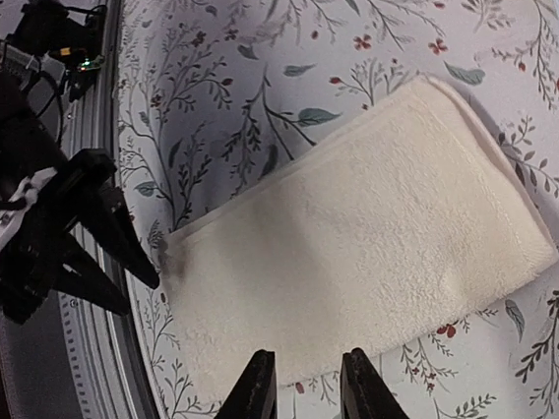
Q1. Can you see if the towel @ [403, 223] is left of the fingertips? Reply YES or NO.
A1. NO.

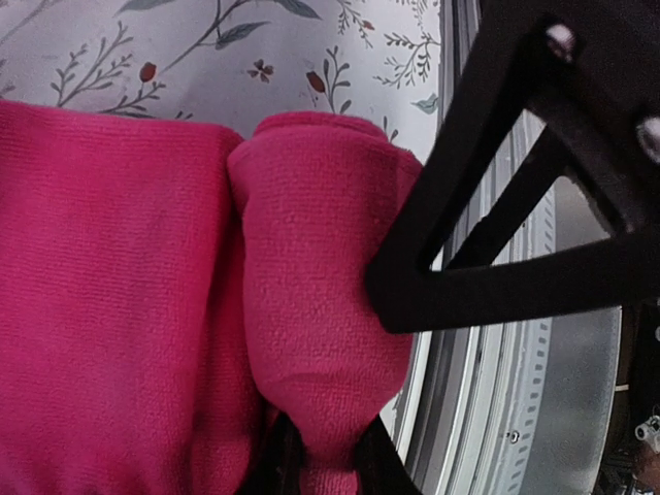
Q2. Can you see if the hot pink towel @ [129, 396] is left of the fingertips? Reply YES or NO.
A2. YES.

